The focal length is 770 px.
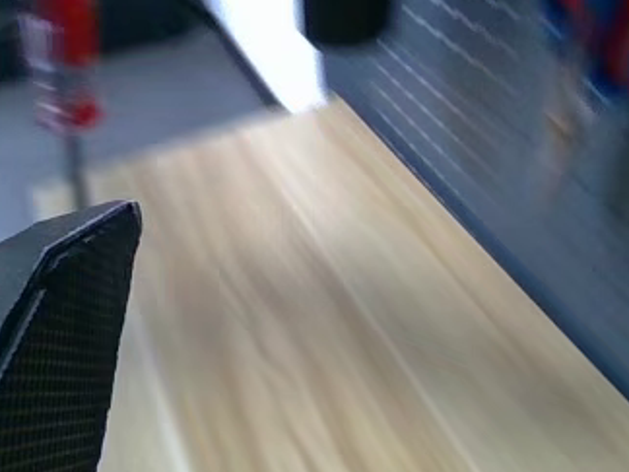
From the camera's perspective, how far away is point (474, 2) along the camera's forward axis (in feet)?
1.45

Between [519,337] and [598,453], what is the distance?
3.47 inches

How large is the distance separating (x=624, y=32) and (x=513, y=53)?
15.3 cm

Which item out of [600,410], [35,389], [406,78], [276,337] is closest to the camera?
[35,389]

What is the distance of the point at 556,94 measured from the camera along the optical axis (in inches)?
15.68

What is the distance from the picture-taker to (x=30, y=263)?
77mm

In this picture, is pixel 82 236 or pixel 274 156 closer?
pixel 82 236

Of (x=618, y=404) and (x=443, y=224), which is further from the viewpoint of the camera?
(x=443, y=224)

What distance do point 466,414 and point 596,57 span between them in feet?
0.75

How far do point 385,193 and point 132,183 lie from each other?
0.22 meters

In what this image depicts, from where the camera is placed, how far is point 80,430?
0.264 ft

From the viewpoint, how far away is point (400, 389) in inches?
17.99

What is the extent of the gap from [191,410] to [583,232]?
25.0 centimetres

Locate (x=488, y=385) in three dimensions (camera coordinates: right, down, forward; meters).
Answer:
(0.101, 0.086, 0.451)

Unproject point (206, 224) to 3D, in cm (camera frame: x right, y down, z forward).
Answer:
(-8.3, -1.0, 59.9)

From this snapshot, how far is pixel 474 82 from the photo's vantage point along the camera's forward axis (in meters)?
0.48

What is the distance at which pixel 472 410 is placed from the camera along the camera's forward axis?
0.44m

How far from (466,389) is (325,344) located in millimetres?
93

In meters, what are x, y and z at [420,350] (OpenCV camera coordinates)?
(0.065, 0.069, 0.477)

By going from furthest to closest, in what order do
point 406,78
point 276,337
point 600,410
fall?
1. point 406,78
2. point 276,337
3. point 600,410

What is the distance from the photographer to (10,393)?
0.219 feet

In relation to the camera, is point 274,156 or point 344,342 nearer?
point 344,342

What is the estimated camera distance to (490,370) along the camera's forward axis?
0.46m
